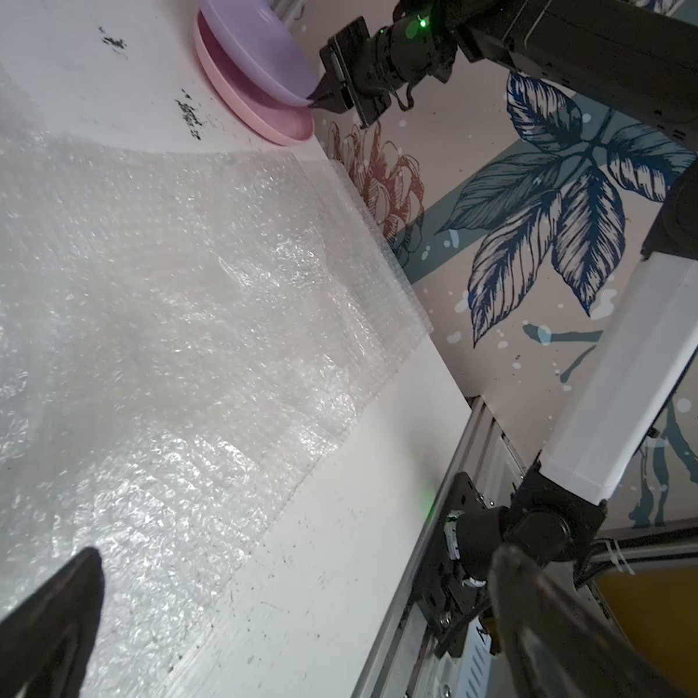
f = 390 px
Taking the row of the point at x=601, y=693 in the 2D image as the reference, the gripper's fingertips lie above it.
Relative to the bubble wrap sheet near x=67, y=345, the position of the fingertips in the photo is lower.
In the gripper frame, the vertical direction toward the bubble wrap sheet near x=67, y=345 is down.
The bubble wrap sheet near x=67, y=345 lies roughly 8.1 in from the fingertips.
